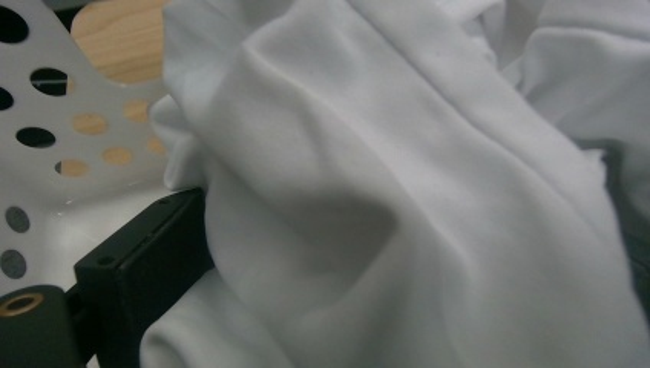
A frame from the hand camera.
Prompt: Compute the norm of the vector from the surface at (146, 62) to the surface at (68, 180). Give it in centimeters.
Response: Roughly 7.3cm.

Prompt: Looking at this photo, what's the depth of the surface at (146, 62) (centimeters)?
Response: Roughly 15.4cm.

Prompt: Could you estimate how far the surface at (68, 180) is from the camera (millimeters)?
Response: Roughly 107mm.

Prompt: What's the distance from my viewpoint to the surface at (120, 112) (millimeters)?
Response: Roughly 96mm.

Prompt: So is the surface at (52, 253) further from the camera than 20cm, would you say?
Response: No.

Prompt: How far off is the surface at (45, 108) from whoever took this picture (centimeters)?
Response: Roughly 8.7cm.

